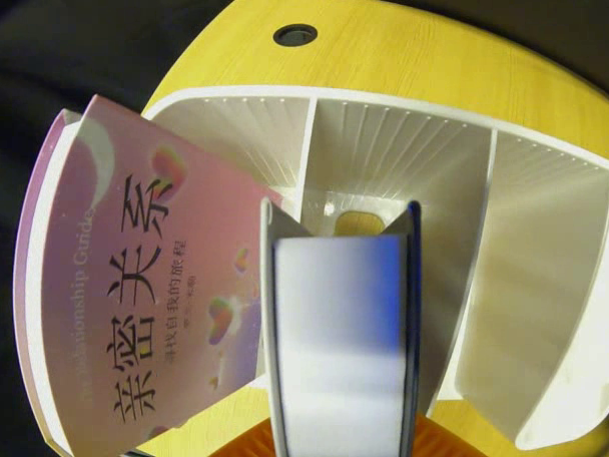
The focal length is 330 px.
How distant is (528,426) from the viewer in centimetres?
13.4

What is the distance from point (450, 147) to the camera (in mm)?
161

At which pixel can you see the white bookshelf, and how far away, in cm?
(549, 243), 18.4 cm

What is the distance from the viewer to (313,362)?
2.74 inches

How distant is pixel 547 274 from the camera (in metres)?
0.18

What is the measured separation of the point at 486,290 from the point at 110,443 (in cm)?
32.0

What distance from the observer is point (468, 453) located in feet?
0.23

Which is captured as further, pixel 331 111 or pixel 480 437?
pixel 480 437

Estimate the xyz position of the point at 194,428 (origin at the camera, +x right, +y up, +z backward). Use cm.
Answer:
(-13.5, -24.3, -28.0)

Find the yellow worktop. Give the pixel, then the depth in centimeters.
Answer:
[409, 62], 31.0 centimeters

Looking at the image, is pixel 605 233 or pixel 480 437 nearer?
pixel 605 233

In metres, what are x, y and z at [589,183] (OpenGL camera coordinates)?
(0.177, 0.044, -0.144)

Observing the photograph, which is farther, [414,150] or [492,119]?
[414,150]

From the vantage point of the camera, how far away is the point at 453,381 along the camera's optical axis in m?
0.28

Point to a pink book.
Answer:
[138, 283]

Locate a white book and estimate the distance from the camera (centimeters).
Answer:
(341, 383), 6.7 centimeters

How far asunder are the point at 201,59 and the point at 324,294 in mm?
383

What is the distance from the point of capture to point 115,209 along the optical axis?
0.09 meters

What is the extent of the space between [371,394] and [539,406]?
0.562ft

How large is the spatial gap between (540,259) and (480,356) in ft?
0.41

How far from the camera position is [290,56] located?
32.1 cm
